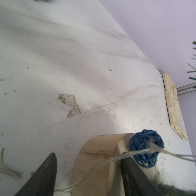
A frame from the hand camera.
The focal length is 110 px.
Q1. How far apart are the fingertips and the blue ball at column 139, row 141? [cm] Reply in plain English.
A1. 4.5 cm away.

